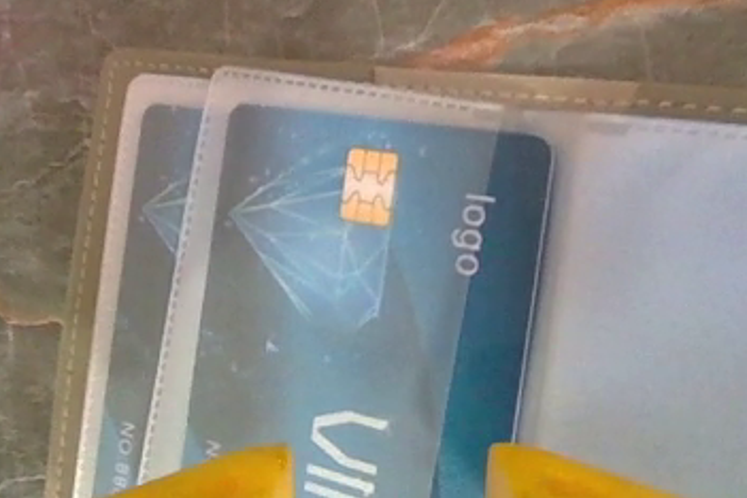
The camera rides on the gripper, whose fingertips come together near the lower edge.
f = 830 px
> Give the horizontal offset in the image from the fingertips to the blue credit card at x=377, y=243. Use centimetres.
0.2 left
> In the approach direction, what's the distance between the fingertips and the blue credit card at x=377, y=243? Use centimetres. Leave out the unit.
3.9
